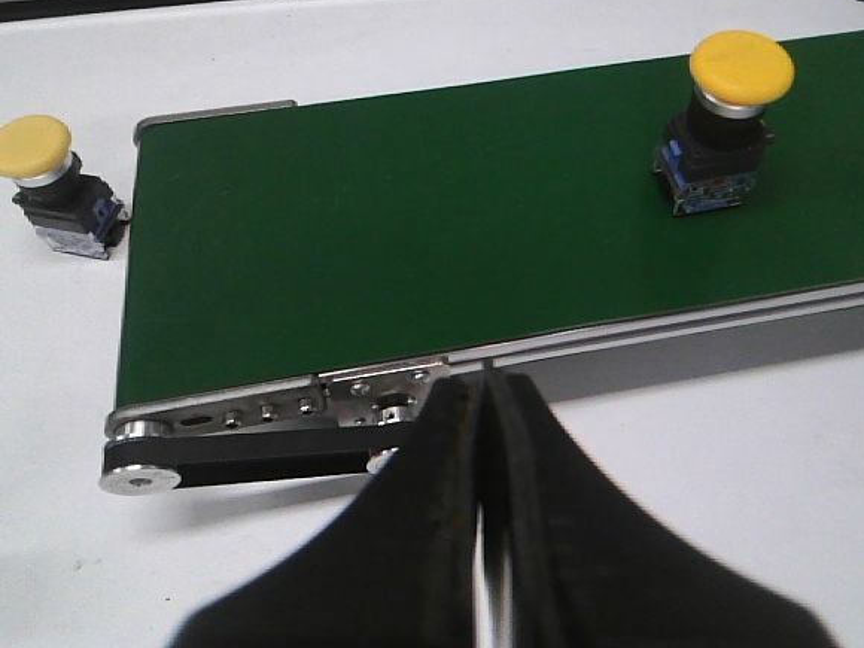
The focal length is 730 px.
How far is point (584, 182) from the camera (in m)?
0.343
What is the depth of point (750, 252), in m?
0.320
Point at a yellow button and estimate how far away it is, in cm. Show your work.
Pixel: (742, 67)
Edges: (690, 68), (793, 68)
Size in the image = 793 - 690 = 103 px
Real size: about 3.8 cm
Depth = focal length * real size / size in the image = 730 * 3.8 / 103 = 26.9 cm
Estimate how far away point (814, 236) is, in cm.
32.5
